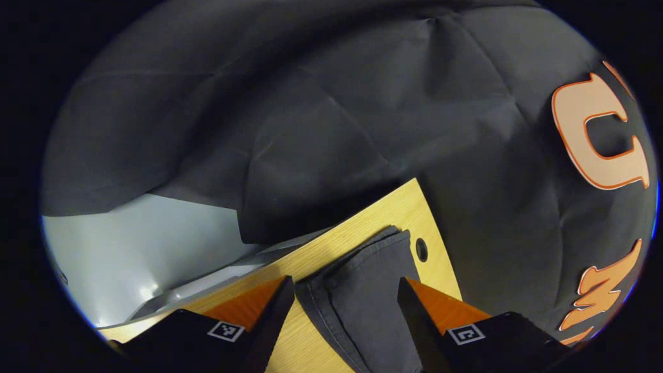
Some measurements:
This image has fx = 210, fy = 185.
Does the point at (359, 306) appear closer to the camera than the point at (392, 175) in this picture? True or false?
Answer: true
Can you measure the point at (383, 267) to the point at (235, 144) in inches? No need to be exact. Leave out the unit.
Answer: 22
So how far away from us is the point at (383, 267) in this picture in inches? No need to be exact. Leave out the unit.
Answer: 10
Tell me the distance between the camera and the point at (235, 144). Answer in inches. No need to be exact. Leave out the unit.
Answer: 23
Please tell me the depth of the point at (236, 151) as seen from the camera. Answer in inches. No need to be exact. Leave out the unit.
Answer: 24
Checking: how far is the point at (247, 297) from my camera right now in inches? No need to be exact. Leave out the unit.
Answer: 4
